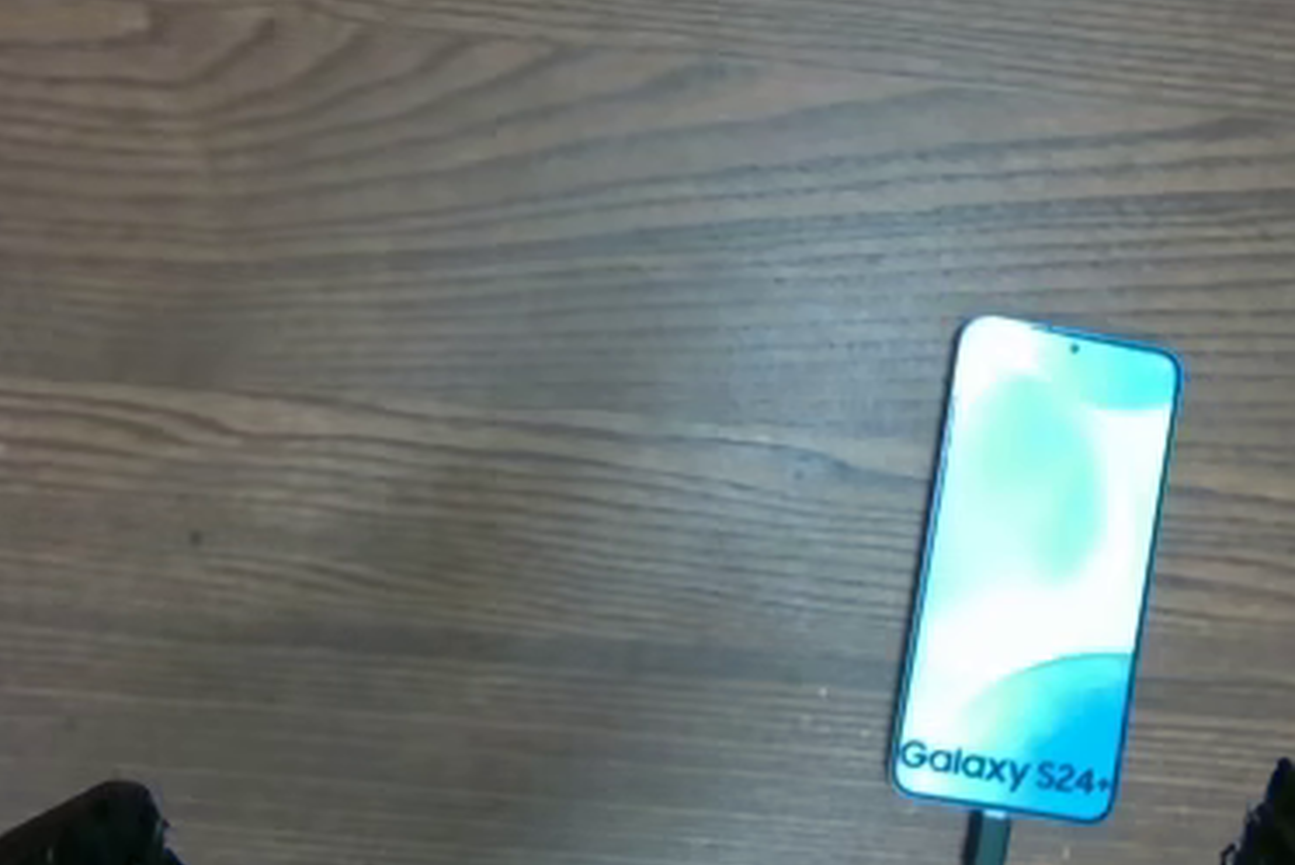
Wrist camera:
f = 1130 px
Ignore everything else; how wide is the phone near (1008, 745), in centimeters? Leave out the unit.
7.5

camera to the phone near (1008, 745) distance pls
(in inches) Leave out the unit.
14.4

